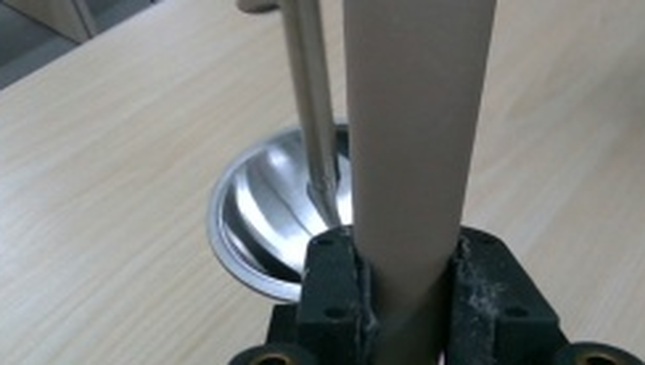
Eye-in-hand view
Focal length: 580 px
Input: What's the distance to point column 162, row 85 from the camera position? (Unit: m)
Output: The camera sees point column 162, row 85 at a depth of 0.454 m.
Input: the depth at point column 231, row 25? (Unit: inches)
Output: The camera is separated from point column 231, row 25 by 20.0 in.
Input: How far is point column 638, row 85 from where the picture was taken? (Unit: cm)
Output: Relative to the camera, point column 638, row 85 sits at a depth of 40.1 cm.
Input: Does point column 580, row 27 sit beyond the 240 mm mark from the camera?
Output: yes
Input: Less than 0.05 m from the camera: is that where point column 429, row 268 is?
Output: no
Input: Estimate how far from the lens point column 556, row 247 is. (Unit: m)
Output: Point column 556, row 247 sits 0.311 m from the camera.
